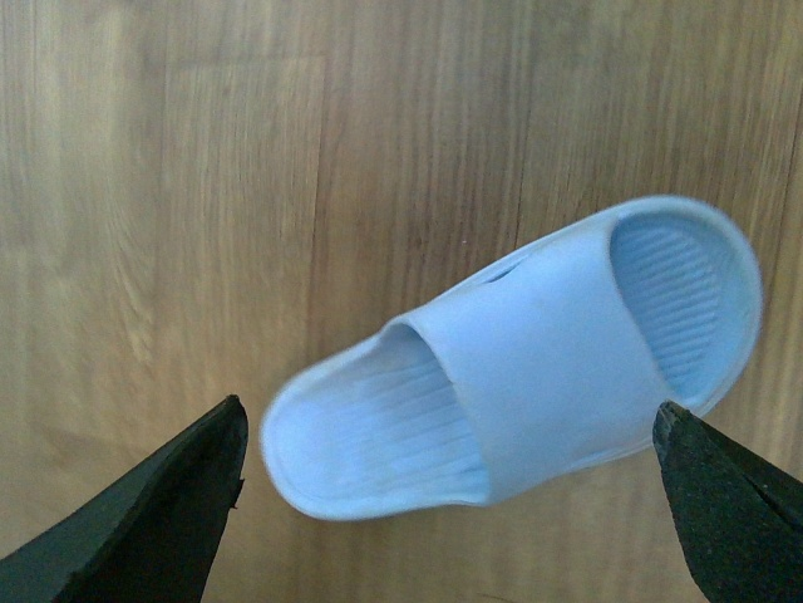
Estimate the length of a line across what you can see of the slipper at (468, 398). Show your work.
Actual span ≈ 23.1 cm
Edge pixels: (276, 485), (757, 269)
Span in pixels = √((757 − 276)² + (485 − 269)²) = 527 px
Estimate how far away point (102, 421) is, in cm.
31.9
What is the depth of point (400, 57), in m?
0.240
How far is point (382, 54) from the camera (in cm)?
24.2
